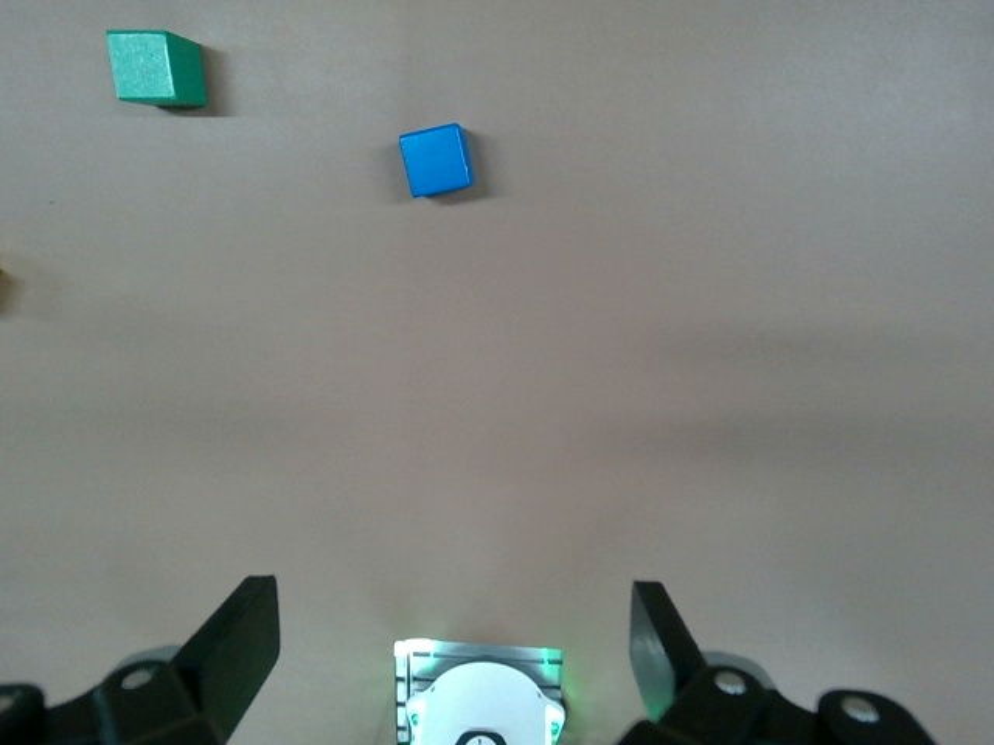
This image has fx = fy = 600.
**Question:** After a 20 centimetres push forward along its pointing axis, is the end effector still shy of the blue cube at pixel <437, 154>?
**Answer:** yes

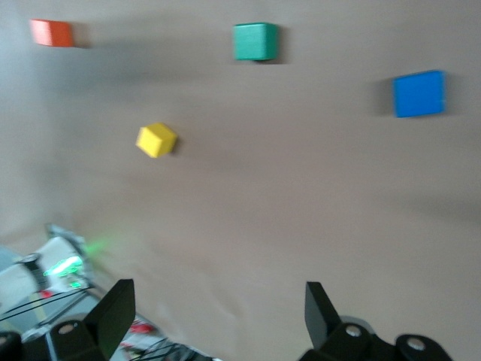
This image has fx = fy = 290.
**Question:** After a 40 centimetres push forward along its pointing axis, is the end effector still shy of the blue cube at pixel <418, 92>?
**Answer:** no

